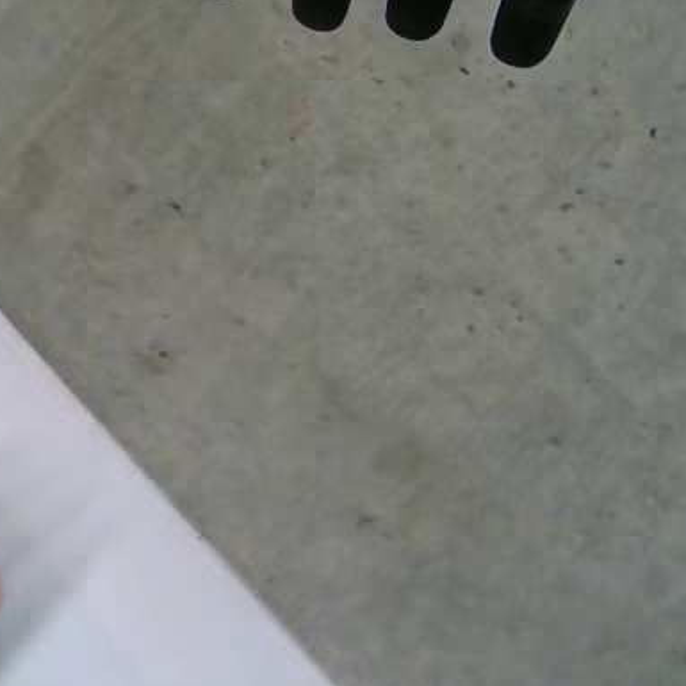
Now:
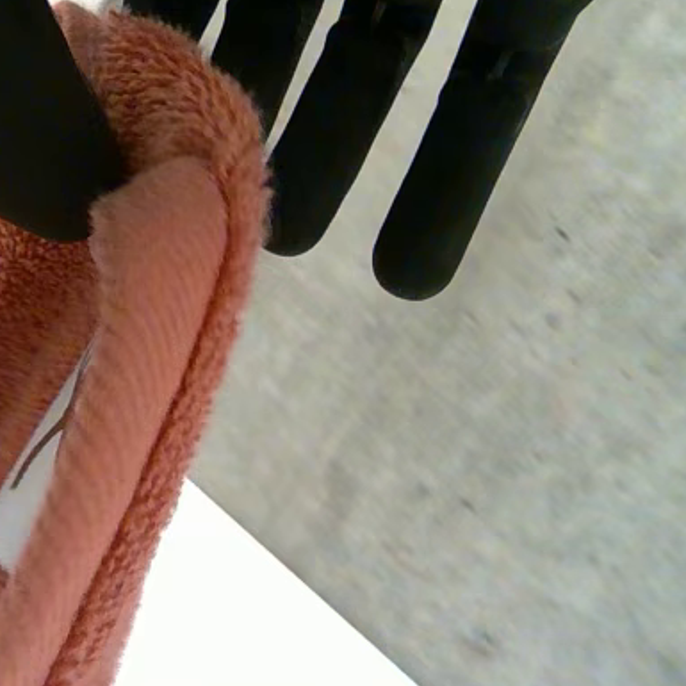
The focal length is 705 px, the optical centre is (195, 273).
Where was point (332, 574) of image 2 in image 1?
[7, 272]
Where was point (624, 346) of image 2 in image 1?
[387, 51]
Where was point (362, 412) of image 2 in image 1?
[82, 87]
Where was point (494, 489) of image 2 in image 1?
[209, 193]
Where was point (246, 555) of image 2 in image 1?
out of view
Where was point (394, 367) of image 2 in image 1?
[131, 38]
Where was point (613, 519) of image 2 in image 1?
[323, 238]
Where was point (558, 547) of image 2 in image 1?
[260, 263]
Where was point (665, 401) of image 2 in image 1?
[410, 119]
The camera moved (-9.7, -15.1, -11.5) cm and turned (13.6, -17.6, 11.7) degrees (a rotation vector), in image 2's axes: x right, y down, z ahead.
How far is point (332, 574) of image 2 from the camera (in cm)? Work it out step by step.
Match in image 1: (7, 272)
Lens distortion: small
Without the rotation = (7, 272) rotated by (-13.6, 17.6, -11.7) degrees = (246, 456)
Parallax in y = 456 − 574 = -118 px
Pixels from centre = 456 − 273 = 183 px
Depth = (focal length × move down − pixels from centre × move ahead) ÷ parallax = (705 × (-15.1) − 183 × (-11.5)) ÷ (-118) = (-10645.5 − (-2104.5)) ÷ (-118) = -8541 ÷ (-118) = 72.4 cm
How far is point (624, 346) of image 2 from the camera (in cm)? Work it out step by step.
Match in image 1: (387, 51)
Lens distortion: small
Without the rotation = (387, 51) rotated by (-13.6, 17.6, -11.7) degrees = (591, 149)
Parallax in y = 149 − 346 = -197 px
Pixels from centre = 149 − 273 = -124 px
Depth = (focal length × move down − pixels from centre × move ahead) ÷ parallax = (705 × (-15.1) − (-124) × (-11.5)) ÷ (-197) = (-10645.5 − 1426) ÷ (-197) = -12071.5 ÷ (-197) = 61.3 cm
